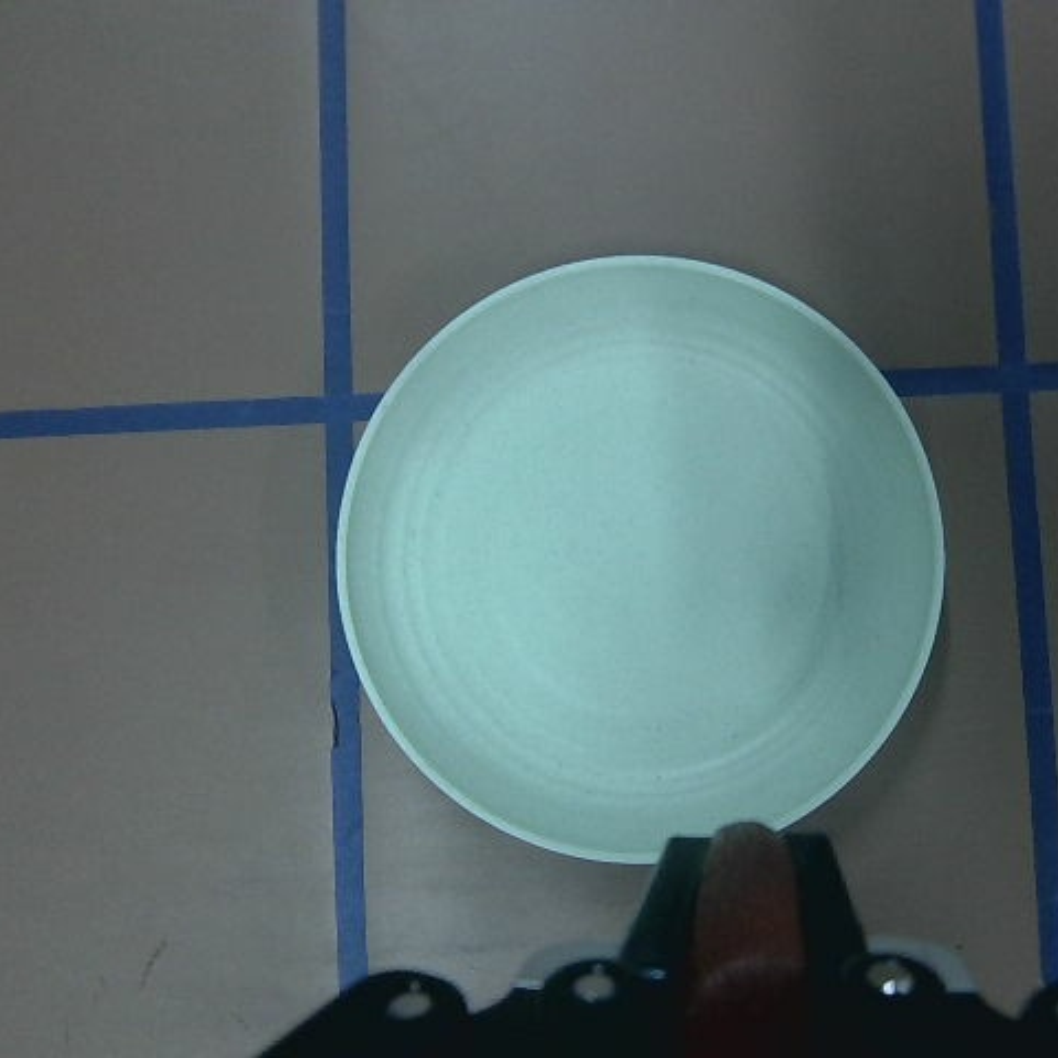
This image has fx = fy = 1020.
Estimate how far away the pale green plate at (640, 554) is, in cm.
33.6
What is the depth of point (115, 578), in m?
0.361
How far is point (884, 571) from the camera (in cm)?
34.9
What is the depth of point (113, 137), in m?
0.370
